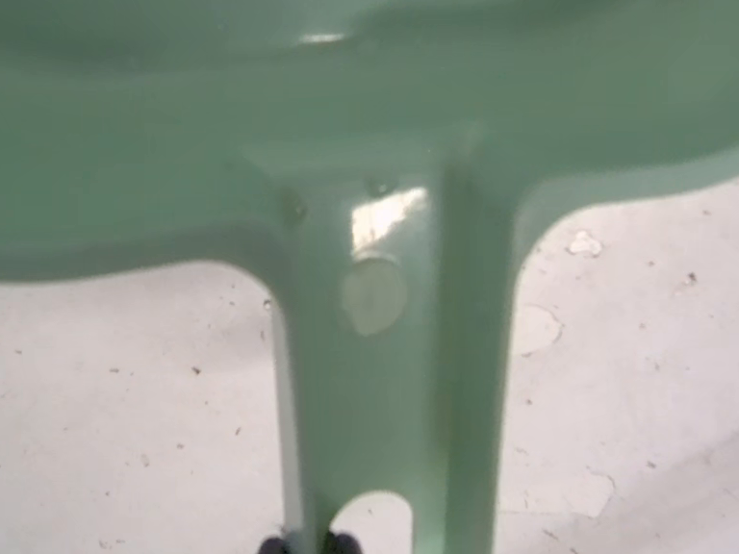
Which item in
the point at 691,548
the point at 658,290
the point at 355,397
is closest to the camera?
the point at 355,397

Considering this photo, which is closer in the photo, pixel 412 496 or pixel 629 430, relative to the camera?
pixel 412 496

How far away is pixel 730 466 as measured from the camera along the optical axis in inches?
6.29

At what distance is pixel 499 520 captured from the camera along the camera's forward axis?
0.17 meters

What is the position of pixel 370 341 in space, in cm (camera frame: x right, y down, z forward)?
(0.0, 0.7, 8.5)

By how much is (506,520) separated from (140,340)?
98 millimetres

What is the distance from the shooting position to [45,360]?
0.14m

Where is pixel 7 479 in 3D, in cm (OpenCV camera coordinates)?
(-9.1, 4.7, 16.0)

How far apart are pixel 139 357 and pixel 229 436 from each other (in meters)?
0.03

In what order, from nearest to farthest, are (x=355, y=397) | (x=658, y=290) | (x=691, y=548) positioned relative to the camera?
(x=355, y=397) < (x=658, y=290) < (x=691, y=548)

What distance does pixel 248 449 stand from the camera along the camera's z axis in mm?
156

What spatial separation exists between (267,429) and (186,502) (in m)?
0.03

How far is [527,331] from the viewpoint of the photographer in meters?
0.14

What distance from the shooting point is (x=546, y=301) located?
13.6cm

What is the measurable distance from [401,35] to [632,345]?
0.08 meters

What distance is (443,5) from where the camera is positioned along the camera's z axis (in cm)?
9.8

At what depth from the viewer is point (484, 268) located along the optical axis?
82 mm

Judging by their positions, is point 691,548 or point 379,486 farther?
point 691,548

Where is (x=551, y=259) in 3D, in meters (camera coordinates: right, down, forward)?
(0.035, -0.004, 0.132)

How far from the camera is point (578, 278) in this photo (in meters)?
0.13

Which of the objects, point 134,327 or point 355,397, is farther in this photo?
point 134,327

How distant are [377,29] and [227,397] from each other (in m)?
0.09

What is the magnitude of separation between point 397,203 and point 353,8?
0.03m
